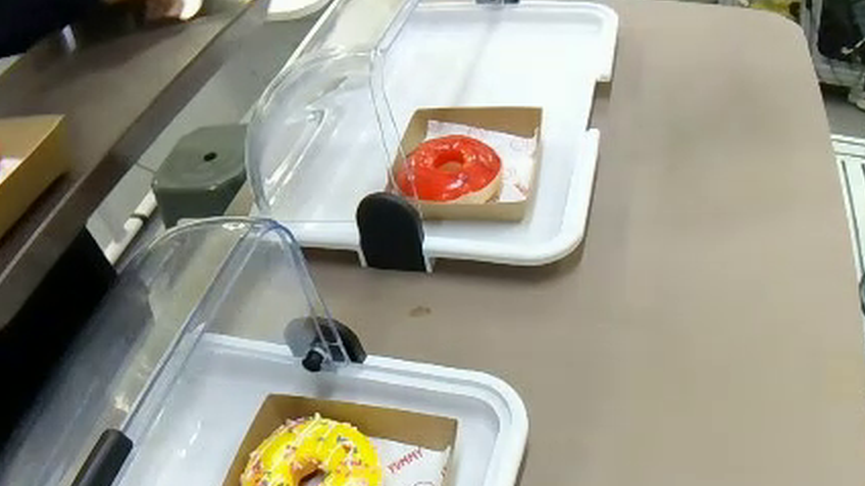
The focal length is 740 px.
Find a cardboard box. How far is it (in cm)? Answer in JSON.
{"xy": [31, 141], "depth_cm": 41.2}
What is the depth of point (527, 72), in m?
0.773
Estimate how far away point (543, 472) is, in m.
0.482
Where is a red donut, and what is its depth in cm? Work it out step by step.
Location: (449, 170)
Endpoints: (406, 168), (500, 168)
Apparent size = 500 - 406 = 94 px
Actual size ≈ 8.4 cm
Distance from the camera = focal length · actual size / apparent size = 740 · 8.4 / 94 = 66.1 cm
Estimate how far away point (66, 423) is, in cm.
53.2
